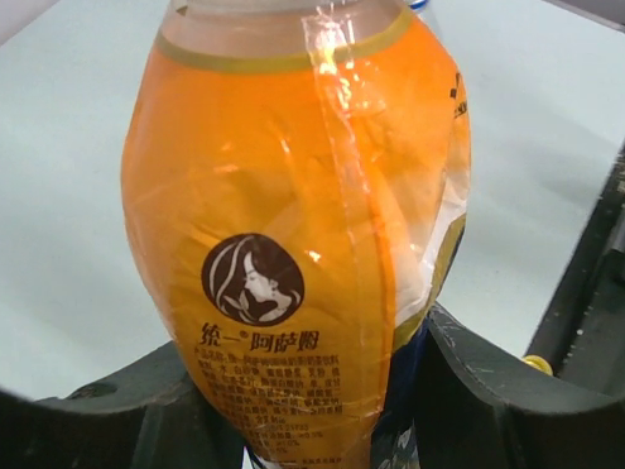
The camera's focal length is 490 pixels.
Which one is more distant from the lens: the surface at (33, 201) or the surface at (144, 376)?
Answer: surface at (33, 201)
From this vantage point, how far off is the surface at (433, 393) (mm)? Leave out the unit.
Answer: 102
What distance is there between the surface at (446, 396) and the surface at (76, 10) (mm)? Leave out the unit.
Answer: 732
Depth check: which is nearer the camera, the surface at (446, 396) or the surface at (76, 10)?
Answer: surface at (446, 396)
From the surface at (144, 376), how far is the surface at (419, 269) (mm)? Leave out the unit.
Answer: 50
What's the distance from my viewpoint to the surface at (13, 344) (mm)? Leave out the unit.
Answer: 465
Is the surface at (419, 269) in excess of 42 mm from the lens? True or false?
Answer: true
